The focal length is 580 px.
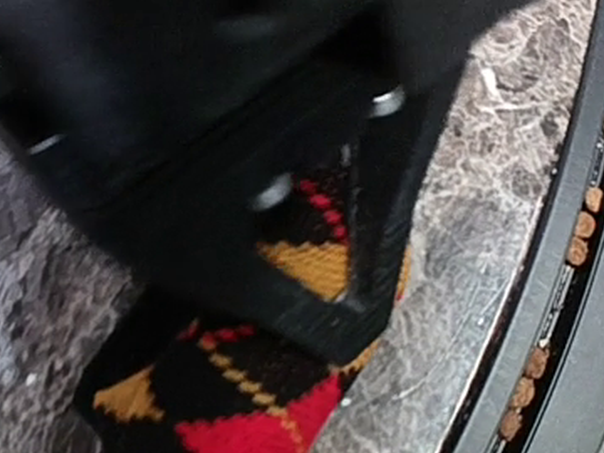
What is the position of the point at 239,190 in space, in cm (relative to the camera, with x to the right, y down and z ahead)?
(-0.7, -0.4, 6.4)

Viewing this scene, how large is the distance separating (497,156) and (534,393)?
65 mm

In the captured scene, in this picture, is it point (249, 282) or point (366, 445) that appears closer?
point (249, 282)

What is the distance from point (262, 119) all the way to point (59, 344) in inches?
4.41

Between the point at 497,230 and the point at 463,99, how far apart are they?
0.130ft

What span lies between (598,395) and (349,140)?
11.0cm

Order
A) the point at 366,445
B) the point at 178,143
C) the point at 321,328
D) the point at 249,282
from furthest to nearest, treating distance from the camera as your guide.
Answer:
the point at 366,445 > the point at 321,328 > the point at 249,282 > the point at 178,143

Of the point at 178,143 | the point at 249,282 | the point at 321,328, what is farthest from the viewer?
the point at 321,328

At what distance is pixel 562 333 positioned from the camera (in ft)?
0.470

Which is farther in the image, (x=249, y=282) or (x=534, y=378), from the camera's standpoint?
(x=534, y=378)

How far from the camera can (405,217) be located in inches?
4.04

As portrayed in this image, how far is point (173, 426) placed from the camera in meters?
0.101

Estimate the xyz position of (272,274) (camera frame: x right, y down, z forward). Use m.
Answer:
(-0.004, 0.007, 0.083)

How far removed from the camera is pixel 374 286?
10.9 centimetres

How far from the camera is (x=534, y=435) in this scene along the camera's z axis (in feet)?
0.439

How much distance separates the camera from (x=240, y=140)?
60 millimetres

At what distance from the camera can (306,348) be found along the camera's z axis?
0.105m

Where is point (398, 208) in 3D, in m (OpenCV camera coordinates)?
(0.017, -0.003, 0.099)

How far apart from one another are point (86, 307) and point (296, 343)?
2.87 inches

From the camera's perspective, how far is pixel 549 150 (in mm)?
157

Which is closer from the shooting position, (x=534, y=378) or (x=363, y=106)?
(x=363, y=106)

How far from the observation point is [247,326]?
0.105 m

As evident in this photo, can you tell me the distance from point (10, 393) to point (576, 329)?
6.11 inches
